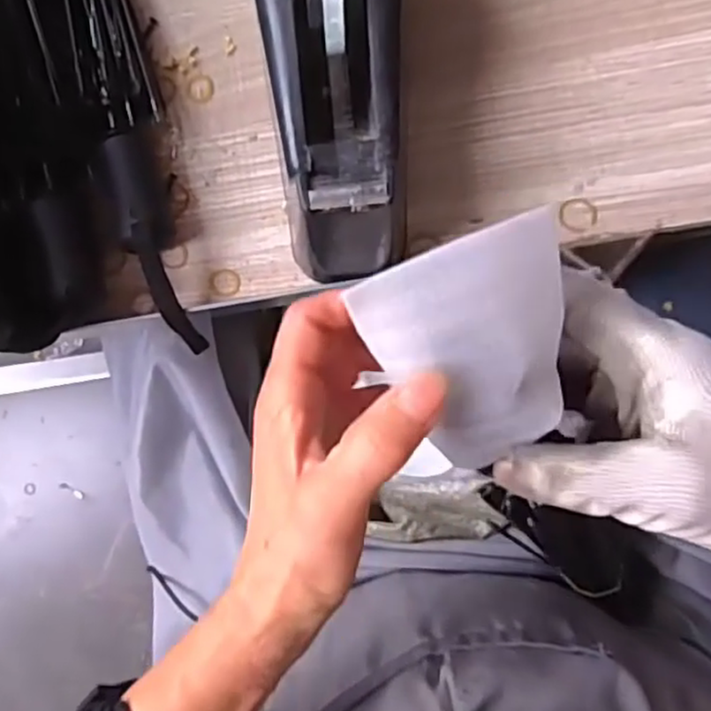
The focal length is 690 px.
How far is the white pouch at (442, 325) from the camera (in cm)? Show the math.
Edges: (368, 381), (563, 308)
Physical size ≈ 7.2 cm
Size in the image = √((563 - 368)² + (381 - 308)²) = 208 px
Distance = focal length · physical size / size in the image = 690 · 7.2 / 208 = 23.9 cm
